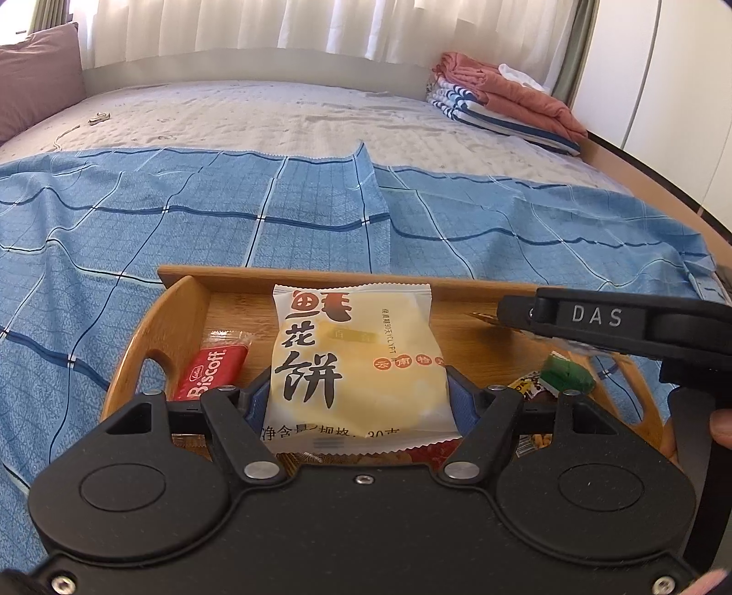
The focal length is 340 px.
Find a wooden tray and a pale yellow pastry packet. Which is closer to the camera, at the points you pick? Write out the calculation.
Wooden tray: at (320, 277), depth ≈ 24.9 cm
Pale yellow pastry packet: at (357, 357), depth ≈ 14.1 cm
Depths: 14.1 < 24.9
Closer: pale yellow pastry packet
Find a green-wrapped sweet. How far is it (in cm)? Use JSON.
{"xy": [565, 373], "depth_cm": 20.8}
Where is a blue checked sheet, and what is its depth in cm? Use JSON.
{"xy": [183, 206], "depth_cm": 31.7}
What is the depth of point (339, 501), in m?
0.052
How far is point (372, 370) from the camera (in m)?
0.135
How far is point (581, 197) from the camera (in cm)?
61.5
